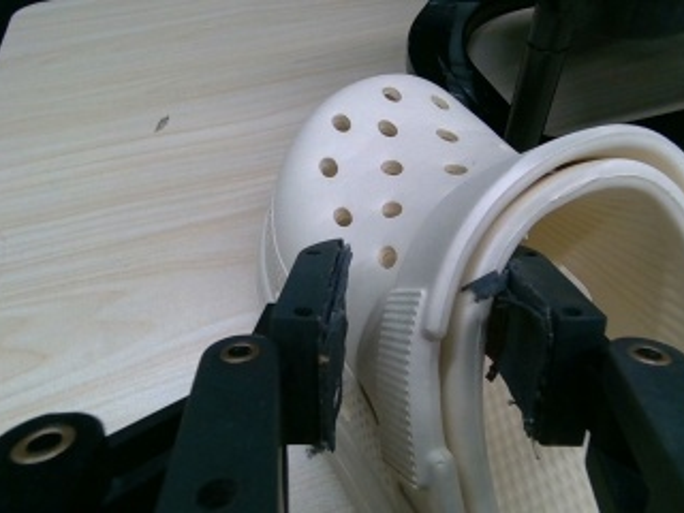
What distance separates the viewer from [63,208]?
0.25 m

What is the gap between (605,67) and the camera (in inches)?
11.77

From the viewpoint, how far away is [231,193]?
0.813 feet

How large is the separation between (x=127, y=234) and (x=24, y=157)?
0.321 feet

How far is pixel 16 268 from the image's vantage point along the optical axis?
8.89 inches

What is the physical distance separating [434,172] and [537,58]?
71 mm

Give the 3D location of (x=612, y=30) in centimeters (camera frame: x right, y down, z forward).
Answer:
(9.3, -7.8, 15.2)

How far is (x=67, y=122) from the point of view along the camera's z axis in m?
0.30

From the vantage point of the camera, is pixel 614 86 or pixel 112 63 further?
pixel 112 63

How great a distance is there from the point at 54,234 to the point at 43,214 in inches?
0.68

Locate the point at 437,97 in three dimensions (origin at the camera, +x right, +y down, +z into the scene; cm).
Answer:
(3.8, -6.3, 18.0)

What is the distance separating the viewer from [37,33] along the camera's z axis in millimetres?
374

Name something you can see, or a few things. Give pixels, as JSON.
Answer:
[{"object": "clog", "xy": [462, 370]}]

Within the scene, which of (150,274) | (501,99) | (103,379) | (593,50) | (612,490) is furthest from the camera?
(593,50)

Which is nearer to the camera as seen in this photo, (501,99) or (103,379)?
(103,379)

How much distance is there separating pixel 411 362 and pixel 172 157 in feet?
0.74

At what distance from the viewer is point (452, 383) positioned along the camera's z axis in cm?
9.0

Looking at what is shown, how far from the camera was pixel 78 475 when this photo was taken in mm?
54
